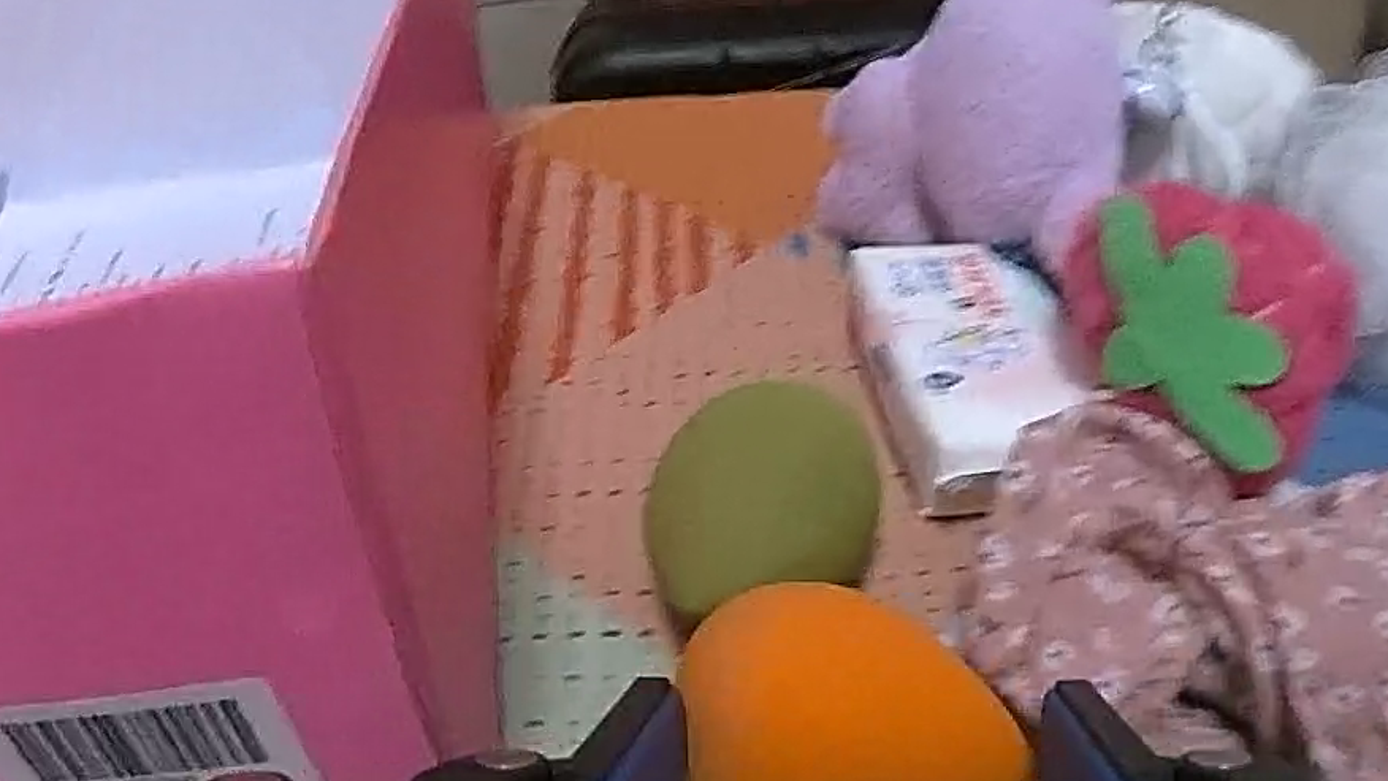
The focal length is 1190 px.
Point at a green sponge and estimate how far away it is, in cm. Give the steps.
Location: (761, 496)
Edge pixels: (643, 532), (878, 463)
Size in the image = sqrt((878 - 643)**2 + (532 - 463)**2) = 245 px
Real size ~ 4.2 cm
Distance = focal length * real size / size in the image = 1190 * 4.2 / 245 = 20.4 cm
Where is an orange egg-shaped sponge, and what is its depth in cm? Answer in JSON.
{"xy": [838, 720], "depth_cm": 15.7}
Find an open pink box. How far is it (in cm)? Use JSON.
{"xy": [45, 436], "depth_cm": 10.0}
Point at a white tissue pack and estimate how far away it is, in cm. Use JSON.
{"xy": [967, 355], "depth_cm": 24.9}
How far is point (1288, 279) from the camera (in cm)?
21.7
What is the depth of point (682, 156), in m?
0.376
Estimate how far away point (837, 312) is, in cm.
30.0
